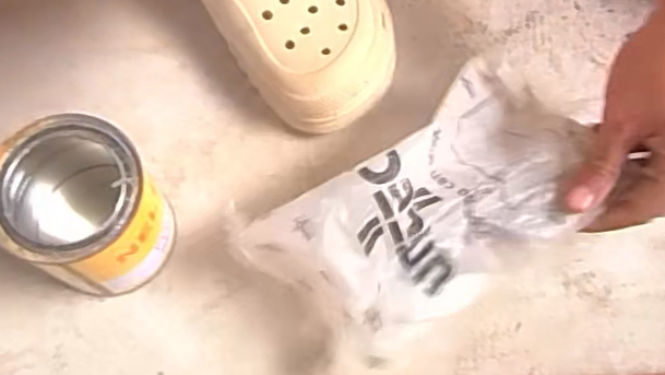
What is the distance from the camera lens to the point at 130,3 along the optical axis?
501 millimetres

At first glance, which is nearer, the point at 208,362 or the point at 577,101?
the point at 208,362

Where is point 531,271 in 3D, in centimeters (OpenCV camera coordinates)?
(13.6, 5.7, 44.7)

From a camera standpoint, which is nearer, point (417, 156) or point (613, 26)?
point (417, 156)

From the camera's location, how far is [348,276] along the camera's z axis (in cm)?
35.3

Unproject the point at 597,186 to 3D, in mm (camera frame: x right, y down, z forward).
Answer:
(157, -1, 388)

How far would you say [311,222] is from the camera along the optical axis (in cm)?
35.4

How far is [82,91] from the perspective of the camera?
0.475m

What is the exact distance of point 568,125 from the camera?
424 millimetres

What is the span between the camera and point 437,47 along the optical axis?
0.502 meters

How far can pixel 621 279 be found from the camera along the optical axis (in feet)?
1.467

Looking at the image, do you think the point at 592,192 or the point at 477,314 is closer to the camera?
the point at 592,192

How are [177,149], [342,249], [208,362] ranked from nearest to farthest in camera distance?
1. [342,249]
2. [208,362]
3. [177,149]

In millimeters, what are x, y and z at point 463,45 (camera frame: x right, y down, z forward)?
(101, -109, 503)

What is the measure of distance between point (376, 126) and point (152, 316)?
0.668ft

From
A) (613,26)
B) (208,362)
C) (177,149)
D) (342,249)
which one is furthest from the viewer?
(613,26)

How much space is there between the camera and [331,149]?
471 mm

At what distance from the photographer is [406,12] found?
0.511 m

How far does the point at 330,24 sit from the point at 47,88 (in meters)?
0.212

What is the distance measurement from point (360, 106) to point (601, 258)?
194 millimetres

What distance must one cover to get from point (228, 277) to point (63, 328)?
0.360 feet

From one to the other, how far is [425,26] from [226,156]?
0.183 metres

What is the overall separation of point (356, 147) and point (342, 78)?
0.061 metres
